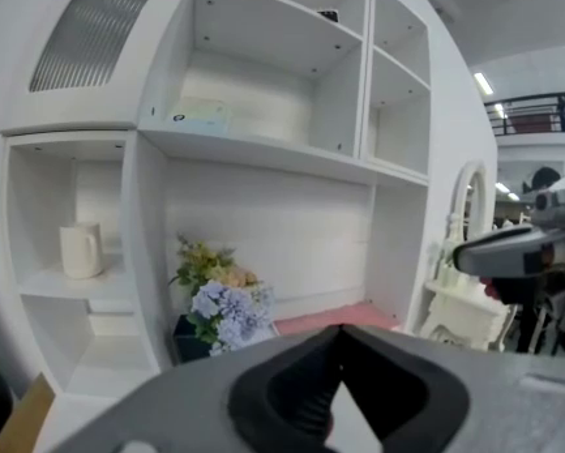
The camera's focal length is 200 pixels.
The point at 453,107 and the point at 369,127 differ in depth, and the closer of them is the point at 369,127.
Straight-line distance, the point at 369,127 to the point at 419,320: 118.4 centimetres.
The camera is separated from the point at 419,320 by 98.5 centimetres.
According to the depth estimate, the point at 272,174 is 58.3 centimetres from the camera.
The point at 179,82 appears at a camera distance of 41.8 centimetres.
